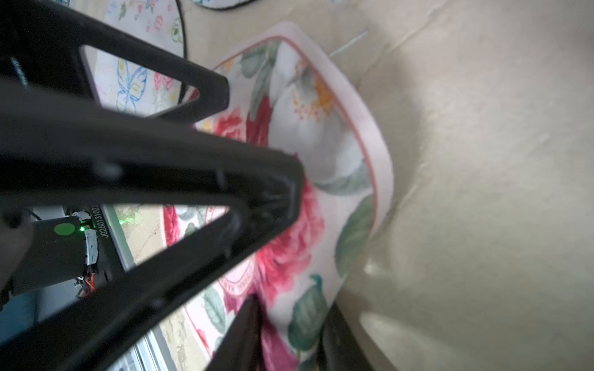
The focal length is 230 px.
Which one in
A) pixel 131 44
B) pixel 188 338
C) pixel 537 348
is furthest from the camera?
pixel 188 338

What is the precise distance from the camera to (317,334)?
0.076m

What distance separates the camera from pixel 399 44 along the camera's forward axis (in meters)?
0.077

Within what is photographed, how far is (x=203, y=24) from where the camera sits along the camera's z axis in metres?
0.133

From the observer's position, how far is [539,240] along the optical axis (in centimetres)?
6.4

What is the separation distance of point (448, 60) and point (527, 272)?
0.199ft

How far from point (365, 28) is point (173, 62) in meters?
0.086

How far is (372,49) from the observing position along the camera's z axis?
0.270 ft

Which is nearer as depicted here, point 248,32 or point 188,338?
point 248,32

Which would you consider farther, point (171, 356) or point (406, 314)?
point (171, 356)

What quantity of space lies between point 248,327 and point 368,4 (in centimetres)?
11.3

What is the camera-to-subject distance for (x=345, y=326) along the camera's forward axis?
0.251 feet

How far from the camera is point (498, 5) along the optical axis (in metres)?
0.064

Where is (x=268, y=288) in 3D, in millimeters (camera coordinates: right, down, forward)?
(-10, 33, 80)

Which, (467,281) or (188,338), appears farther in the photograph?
(188,338)

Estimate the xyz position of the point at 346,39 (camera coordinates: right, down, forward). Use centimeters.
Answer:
(1.9, -5.2, 8.7)

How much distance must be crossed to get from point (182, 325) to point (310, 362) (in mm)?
133

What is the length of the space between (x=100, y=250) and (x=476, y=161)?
31.4 cm

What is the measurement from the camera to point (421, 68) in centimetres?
7.4

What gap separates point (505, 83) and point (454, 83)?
1.2cm

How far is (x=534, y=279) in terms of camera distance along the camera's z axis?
0.212 ft

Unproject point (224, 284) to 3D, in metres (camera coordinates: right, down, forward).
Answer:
(-0.039, 0.050, 0.123)

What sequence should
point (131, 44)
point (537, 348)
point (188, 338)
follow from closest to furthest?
point (537, 348)
point (131, 44)
point (188, 338)
